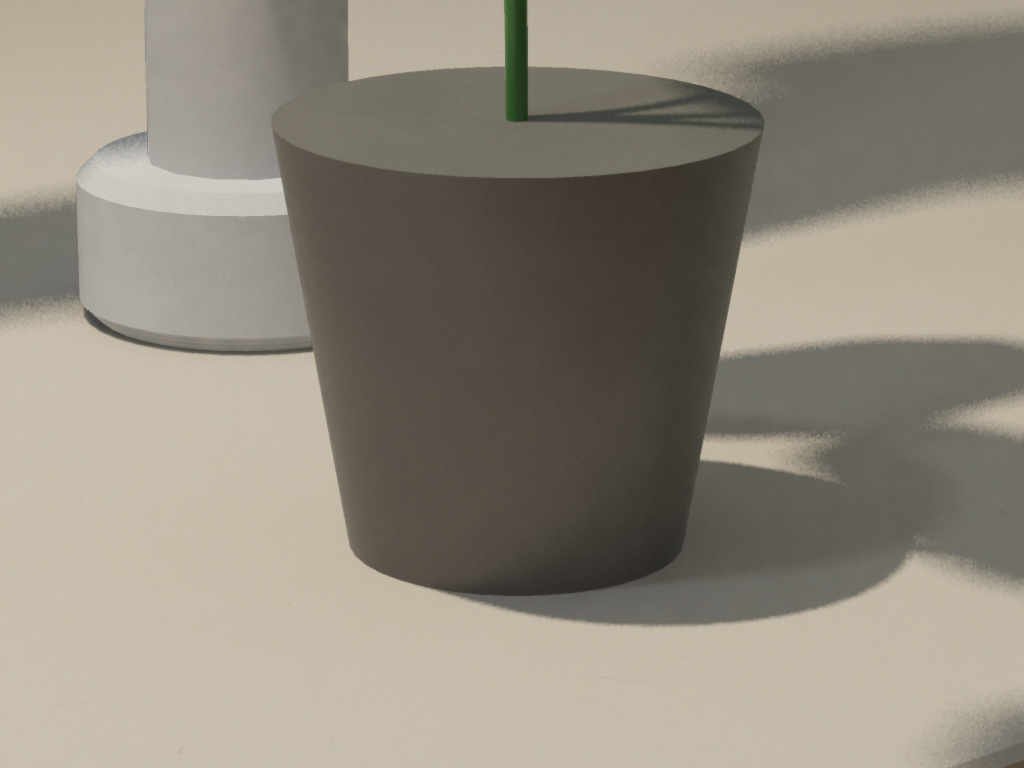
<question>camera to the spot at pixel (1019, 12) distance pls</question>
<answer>Roughly 122.5 centimeters.</answer>
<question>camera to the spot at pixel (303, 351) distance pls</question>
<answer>Roughly 87.5 centimeters.</answer>
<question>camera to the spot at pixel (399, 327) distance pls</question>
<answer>Roughly 70.9 centimeters.</answer>
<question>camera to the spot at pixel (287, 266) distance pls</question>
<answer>Roughly 86.7 centimeters.</answer>
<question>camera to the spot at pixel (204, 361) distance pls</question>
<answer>Roughly 86.7 centimeters.</answer>
